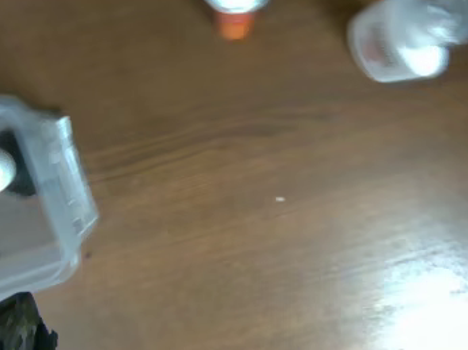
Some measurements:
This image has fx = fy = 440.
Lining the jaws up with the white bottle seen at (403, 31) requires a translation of 3.9in to the right and 1.0in up.
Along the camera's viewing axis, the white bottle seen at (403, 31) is 11.3in out.
